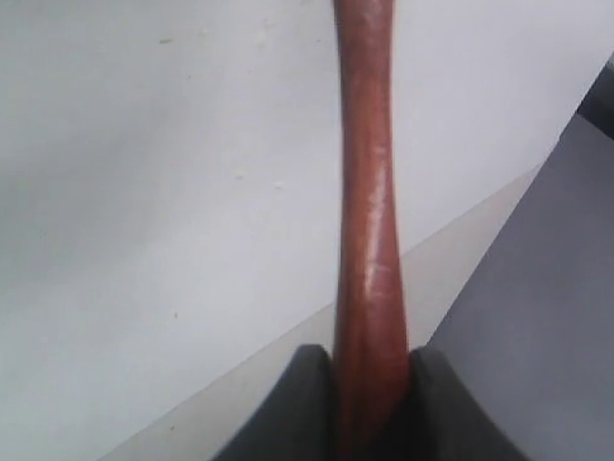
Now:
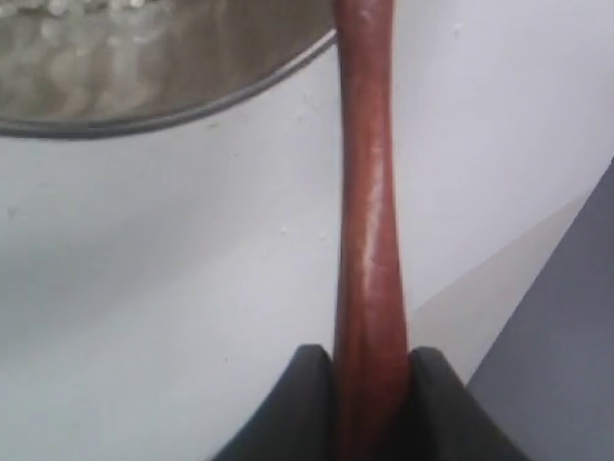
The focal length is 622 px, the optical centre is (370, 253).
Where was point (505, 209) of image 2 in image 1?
[458, 176]
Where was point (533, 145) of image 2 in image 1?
[488, 109]
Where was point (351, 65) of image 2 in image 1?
moved
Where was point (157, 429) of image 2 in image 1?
[103, 387]
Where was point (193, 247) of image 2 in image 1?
[145, 186]
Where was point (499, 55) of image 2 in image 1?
[460, 7]
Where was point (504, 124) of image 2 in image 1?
[462, 84]
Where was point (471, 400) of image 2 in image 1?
on the gripper
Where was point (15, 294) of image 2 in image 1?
out of view
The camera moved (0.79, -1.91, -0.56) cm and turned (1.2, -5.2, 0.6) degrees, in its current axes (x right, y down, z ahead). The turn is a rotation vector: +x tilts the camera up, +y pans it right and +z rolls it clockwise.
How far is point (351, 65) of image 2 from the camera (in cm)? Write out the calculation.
Same point in image 1: it moved, so can't triangulate
Depth by eye ≈ 10.4 cm
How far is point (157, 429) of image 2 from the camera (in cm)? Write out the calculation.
Same point in image 1: (103, 387)
Lens distortion: small
Corrected for the turn = (103, 387) rotated by (-1.2, 5.2, -0.6) degrees = (168, 398)
Parallax in y = 398 − 429 = -31 px
Pixels from centre = 398 − 253 = 145 px
Depth = (focal length × move down − pixels from centre × move ahead) ÷ parallax = (622 × (-1.91) − 145 × (-0.56)) ÷ (-31) = (-1188.02 − (-81.2)) ÷ (-31) = -1106.82 ÷ (-31) = 35.7 cm
